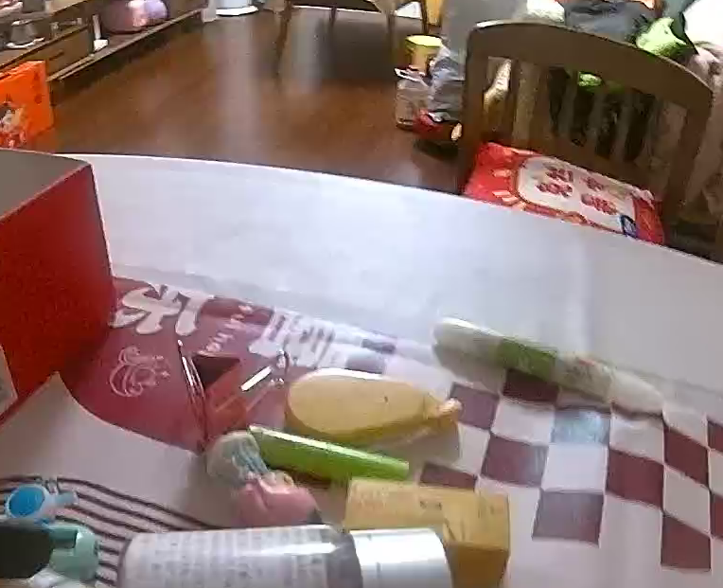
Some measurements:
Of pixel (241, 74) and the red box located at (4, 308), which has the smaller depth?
The red box located at (4, 308).
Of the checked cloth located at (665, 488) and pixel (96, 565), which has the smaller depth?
Pixel (96, 565).
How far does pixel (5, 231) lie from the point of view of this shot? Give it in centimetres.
32cm.
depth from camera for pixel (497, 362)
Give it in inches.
16in.
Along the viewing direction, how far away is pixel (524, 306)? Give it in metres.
0.46m.
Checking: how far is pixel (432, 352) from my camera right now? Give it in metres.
0.41m.
